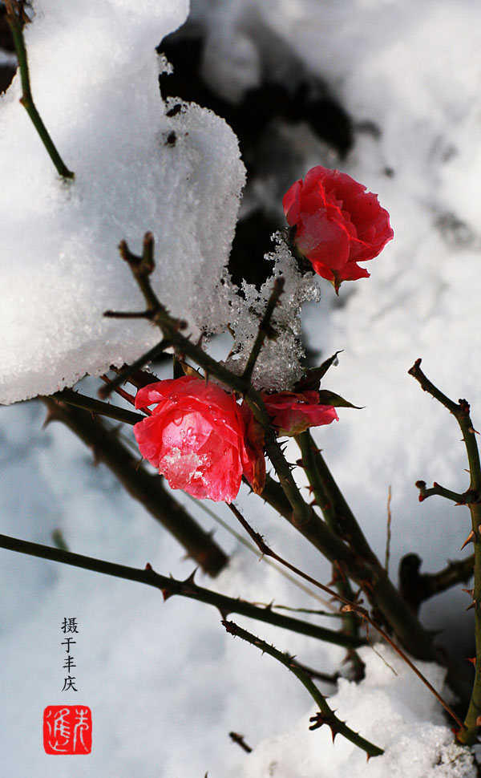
the pink flower at (198,438) range from camera:
30 cm
the icy snow chunk at (282,321) range from camera:
34 cm
the surface at (49,250) range from camera:
30 cm
